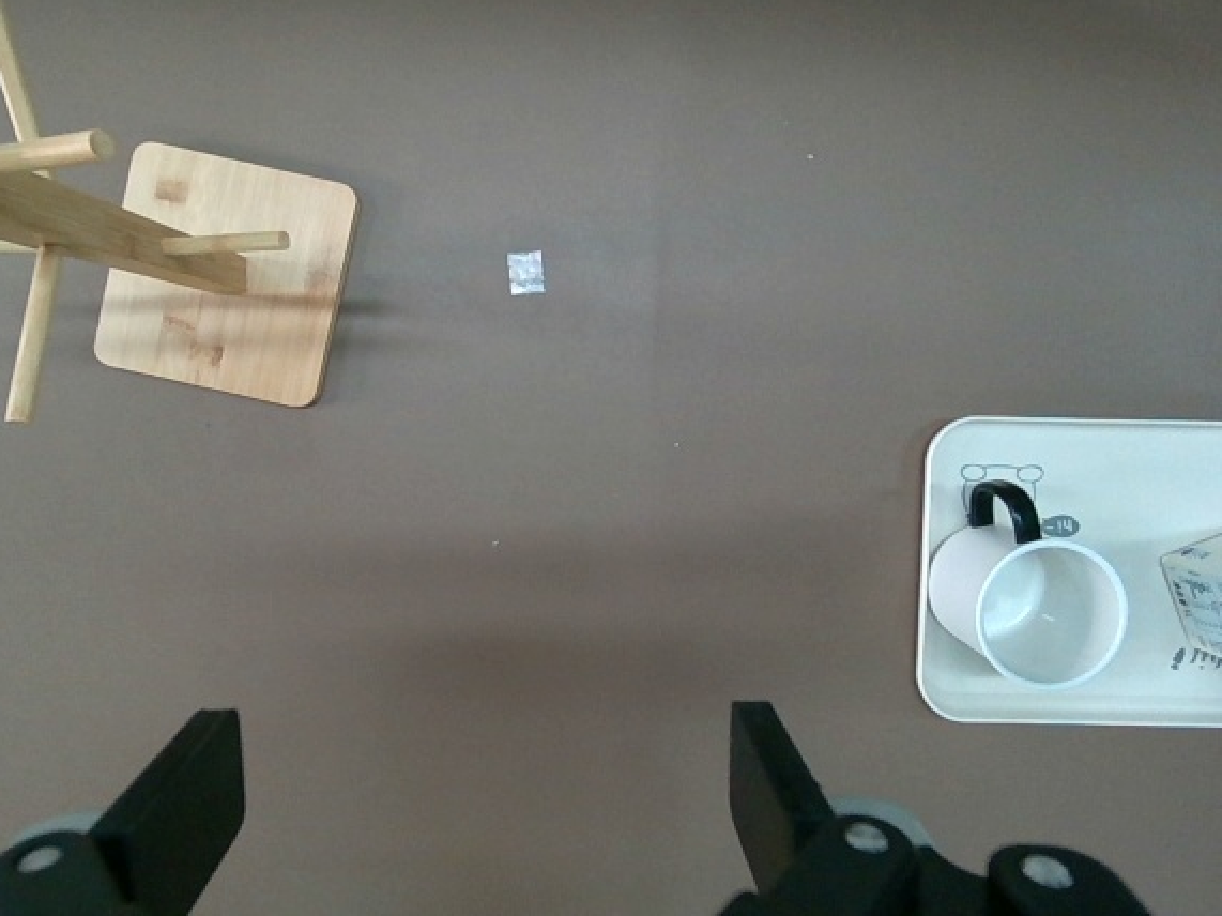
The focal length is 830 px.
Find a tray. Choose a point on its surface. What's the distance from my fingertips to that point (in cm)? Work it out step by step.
Where the fingertips would meet: at (491, 725), depth: about 16.4 cm
Tray: at (1128, 489), depth: about 58.9 cm
Forward = object depth - fingertip depth = 58.9 - 16.4 = 42.5 cm
Right of the fingertips: about 42.9 cm
Down from the fingertips: about -0.7 cm
Total distance = sqrt(forward^2 + right^2 + down^2) = sqrt(42.5^2 + 42.9^2 + (-0.7)^2) = 60.4 cm
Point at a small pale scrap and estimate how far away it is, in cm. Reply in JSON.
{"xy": [525, 264], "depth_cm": 58.4}
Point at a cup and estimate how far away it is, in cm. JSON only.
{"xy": [1039, 604], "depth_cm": 56.9}
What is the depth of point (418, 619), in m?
0.593
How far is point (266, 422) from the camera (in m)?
0.589
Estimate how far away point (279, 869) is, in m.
0.599
